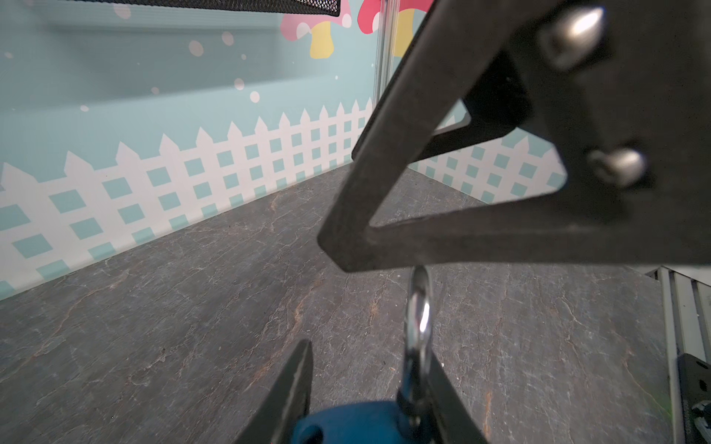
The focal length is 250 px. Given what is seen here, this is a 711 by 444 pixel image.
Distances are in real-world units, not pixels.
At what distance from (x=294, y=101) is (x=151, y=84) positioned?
27.2 centimetres

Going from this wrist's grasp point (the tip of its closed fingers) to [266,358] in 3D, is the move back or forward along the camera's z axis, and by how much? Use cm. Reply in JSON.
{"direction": "forward", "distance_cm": 21.8}

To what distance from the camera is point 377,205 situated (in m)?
0.059

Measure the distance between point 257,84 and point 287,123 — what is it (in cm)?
10.4

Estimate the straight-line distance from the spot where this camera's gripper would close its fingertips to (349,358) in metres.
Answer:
0.255

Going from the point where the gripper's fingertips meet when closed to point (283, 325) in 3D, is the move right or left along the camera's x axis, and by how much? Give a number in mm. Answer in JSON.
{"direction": "left", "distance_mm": 106}

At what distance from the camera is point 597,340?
35.4 centimetres

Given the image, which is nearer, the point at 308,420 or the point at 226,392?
the point at 308,420

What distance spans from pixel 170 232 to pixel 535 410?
661 millimetres

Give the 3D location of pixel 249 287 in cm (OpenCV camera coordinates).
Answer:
(-17.4, 10.7, 39.2)

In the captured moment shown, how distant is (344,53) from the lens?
64.6 centimetres

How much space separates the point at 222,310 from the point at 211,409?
0.387 feet

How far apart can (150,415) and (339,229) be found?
34.9 centimetres

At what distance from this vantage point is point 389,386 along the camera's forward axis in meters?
0.295

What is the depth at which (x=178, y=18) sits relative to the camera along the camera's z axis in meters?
0.399

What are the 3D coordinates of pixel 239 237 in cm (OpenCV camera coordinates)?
(-23.2, 4.2, 47.6)

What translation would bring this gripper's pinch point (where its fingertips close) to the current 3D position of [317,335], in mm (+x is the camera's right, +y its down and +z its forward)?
(-57, 103, 244)

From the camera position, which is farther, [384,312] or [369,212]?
[384,312]

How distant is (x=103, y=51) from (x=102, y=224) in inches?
10.20

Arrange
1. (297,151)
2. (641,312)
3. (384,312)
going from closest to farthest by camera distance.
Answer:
1. (384,312)
2. (641,312)
3. (297,151)

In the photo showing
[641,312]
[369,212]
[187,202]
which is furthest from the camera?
[187,202]

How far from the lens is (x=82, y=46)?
343mm

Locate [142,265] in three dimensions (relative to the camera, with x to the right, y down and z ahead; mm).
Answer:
(-363, 79, 412)

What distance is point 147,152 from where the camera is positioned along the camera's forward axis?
17.21 inches

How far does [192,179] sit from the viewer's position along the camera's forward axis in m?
0.506

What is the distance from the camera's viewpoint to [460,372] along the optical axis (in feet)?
1.022

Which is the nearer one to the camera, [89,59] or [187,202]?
[89,59]
